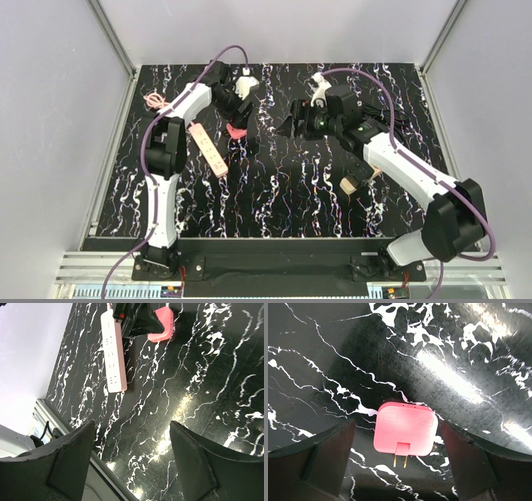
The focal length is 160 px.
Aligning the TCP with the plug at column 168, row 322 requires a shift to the right.
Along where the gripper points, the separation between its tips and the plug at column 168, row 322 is 0.258 m.
